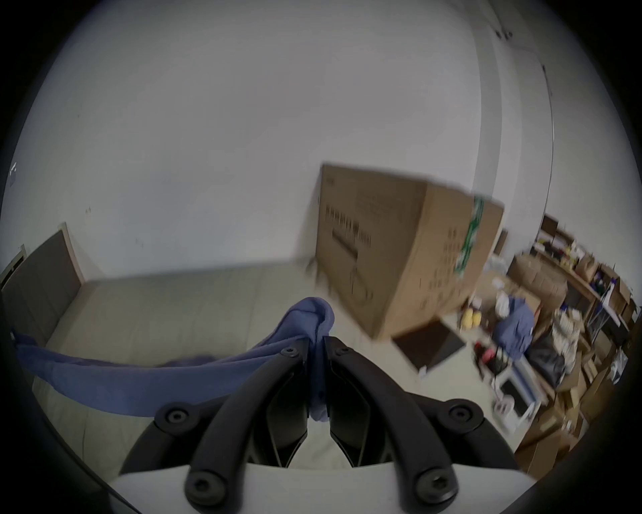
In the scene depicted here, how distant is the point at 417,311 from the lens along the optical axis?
51.6 cm

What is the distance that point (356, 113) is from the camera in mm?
692

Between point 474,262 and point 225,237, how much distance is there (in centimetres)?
101.2

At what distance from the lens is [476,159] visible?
1.030 m

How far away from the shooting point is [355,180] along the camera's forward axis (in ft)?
1.805

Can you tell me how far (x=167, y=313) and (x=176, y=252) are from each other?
13.35 inches

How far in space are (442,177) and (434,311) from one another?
3.055 feet

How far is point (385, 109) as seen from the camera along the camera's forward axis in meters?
0.707

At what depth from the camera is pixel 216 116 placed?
53.2cm

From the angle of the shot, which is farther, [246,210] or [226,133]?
[246,210]

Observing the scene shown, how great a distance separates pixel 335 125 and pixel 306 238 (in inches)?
21.75

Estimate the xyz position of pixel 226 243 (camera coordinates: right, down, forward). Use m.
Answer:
(-0.438, -0.064, 0.807)

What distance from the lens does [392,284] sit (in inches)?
17.29

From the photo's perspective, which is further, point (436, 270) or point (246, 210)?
point (246, 210)

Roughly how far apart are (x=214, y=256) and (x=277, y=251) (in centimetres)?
31.0

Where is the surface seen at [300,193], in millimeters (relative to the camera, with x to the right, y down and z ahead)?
(-92, -288, 820)

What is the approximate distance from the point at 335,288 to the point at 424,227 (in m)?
0.469

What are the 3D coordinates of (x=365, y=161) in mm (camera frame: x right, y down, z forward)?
(214, -465, 826)

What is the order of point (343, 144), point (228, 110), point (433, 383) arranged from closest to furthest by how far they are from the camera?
point (433, 383), point (228, 110), point (343, 144)

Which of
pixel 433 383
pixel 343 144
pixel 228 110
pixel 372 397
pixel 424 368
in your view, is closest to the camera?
pixel 372 397

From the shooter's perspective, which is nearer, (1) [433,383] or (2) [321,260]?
(1) [433,383]

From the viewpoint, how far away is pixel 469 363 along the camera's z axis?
1.432 feet

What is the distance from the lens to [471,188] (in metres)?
1.176
